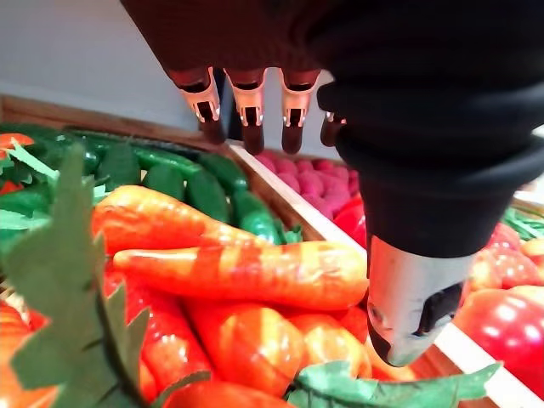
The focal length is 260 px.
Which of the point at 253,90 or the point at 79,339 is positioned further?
the point at 253,90

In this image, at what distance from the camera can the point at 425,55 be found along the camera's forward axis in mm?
45

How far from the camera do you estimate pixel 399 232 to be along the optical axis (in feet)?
0.232

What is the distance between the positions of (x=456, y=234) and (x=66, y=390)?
0.363 feet

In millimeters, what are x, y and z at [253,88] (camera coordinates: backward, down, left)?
(-149, -71, 15)

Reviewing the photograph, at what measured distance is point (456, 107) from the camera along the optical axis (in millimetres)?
46

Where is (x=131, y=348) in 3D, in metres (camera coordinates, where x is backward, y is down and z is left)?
(-0.080, 0.042, 0.046)

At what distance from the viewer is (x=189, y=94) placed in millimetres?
134

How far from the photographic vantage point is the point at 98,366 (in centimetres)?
7.1

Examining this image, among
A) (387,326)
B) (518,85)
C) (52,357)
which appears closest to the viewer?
(518,85)

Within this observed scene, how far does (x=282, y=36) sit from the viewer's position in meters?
0.060

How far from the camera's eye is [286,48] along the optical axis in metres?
0.064

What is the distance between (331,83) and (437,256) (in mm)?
54

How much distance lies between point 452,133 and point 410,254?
3.7 cm

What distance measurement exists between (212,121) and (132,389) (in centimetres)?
13.9

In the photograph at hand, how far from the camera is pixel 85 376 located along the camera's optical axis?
69 mm

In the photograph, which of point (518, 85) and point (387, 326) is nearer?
point (518, 85)

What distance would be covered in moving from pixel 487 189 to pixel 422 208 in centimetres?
1.3

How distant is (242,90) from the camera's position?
149mm

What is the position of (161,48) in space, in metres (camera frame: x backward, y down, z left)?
(-0.077, -0.049, 0.035)

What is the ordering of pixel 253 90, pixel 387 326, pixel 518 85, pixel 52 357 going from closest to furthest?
pixel 518 85, pixel 52 357, pixel 387 326, pixel 253 90
